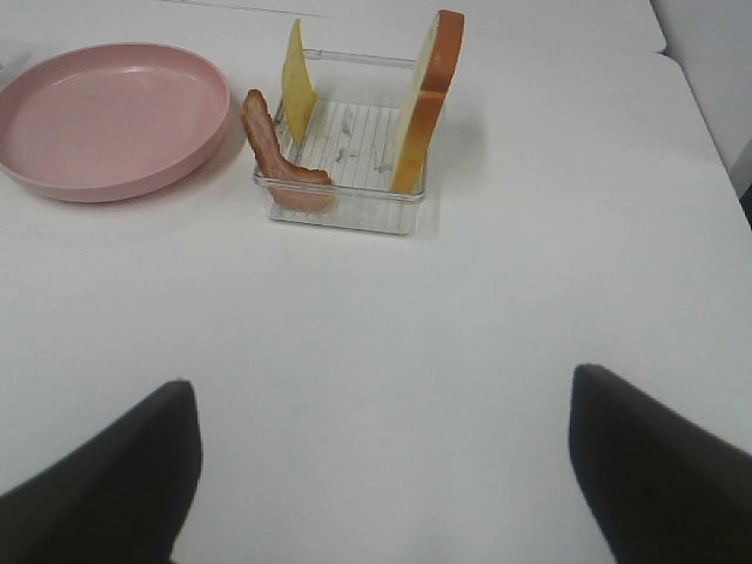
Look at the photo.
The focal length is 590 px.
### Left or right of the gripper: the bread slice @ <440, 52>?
right

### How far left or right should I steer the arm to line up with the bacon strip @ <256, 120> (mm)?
left 81 mm

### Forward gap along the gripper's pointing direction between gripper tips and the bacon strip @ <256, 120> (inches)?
approximately 13.6 in

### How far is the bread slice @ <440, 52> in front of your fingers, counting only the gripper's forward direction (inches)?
approximately 13.4 in

